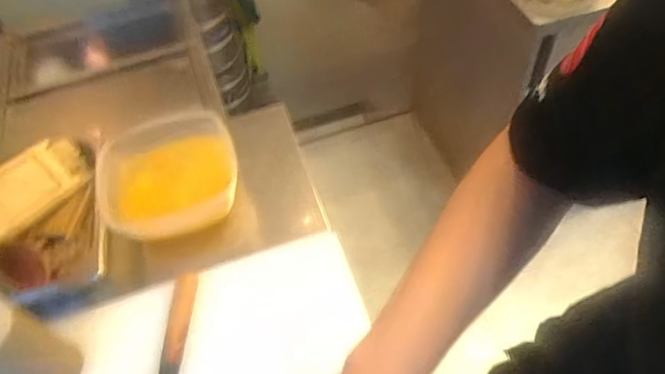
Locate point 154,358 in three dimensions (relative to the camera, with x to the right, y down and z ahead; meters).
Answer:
(-0.202, 0.194, 0.550)

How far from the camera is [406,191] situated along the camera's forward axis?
1888mm

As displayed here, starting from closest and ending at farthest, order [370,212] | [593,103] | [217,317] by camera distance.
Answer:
[593,103] < [217,317] < [370,212]

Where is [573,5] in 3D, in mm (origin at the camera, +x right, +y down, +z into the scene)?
(520, -393, 1047)

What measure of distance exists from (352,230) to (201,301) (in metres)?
1.17

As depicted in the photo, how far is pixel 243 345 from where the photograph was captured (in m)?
0.59

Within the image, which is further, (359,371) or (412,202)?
(412,202)

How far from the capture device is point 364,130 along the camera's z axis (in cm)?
201.7

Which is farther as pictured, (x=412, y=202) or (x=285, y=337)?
(x=412, y=202)

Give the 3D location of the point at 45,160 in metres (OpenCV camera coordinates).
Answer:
(-0.398, -0.037, 0.671)

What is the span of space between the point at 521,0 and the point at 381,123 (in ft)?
3.45

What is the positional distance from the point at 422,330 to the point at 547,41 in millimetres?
910

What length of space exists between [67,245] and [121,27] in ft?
3.16

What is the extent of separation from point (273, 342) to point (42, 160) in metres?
0.41

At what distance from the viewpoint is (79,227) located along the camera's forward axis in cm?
70.2

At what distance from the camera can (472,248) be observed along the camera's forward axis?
0.40 m

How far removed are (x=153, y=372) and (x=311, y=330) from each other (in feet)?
0.61

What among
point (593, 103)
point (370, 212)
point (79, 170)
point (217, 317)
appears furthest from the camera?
point (370, 212)

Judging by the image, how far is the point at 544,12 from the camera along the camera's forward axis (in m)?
1.05

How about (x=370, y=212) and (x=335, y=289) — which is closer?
(x=335, y=289)

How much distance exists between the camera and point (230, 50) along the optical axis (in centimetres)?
213.3

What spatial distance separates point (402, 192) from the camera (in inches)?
74.00

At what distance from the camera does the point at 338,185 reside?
5.860 ft
